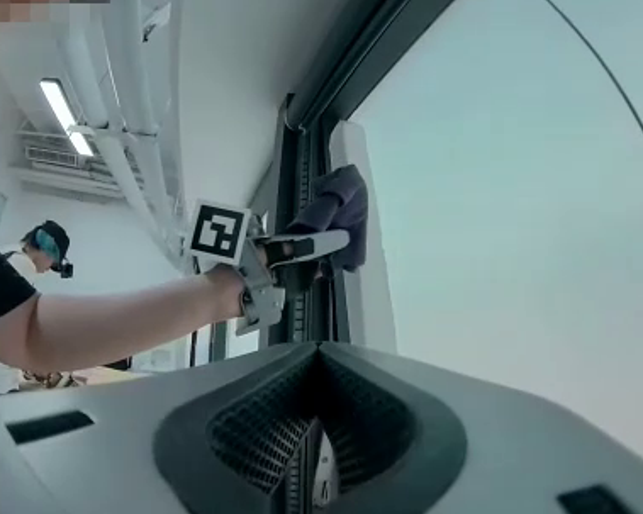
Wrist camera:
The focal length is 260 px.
1. Depth estimate for the spot at (501, 372), please. Use mm. No need to be exact. Tell me briefly.
It's about 233 millimeters away.
2. is the spot at (411, 206) more distant from the lens than the spot at (450, 324)
Answer yes or no.
Yes
3. what depth is the spot at (457, 240) at
Use mm. No need to be exact. Tell me briefly.
Looks like 288 millimeters.
4. I'd like the distance from the camera to the spot at (341, 192). Use mm. No need to be exact. Tell me briefly.
About 288 millimeters from the camera.
